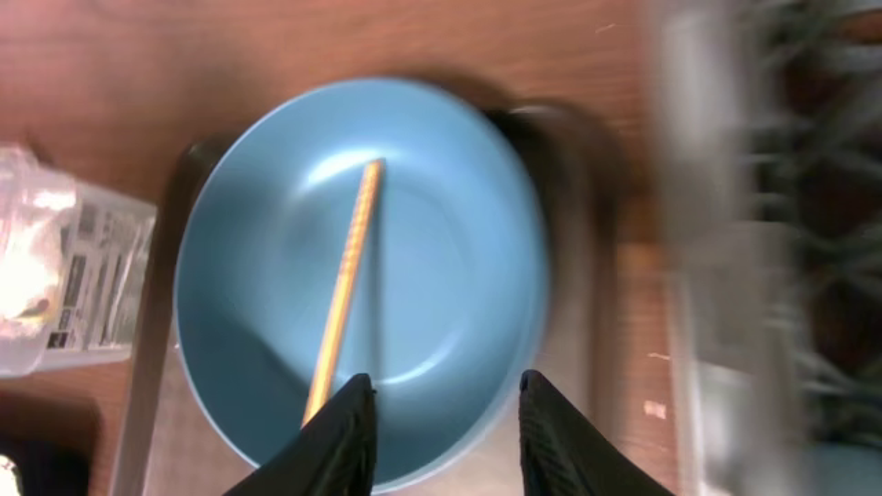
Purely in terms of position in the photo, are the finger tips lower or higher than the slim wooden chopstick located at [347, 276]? lower
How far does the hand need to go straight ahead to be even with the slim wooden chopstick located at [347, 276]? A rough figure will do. ~16 cm
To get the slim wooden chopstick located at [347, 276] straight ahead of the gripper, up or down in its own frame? down
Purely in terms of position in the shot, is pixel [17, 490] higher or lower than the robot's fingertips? lower
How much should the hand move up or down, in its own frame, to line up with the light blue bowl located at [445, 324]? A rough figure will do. down: 7 cm
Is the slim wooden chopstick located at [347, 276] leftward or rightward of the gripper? left
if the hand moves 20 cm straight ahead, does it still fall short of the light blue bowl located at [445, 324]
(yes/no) no
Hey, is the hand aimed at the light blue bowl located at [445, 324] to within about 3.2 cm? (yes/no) no
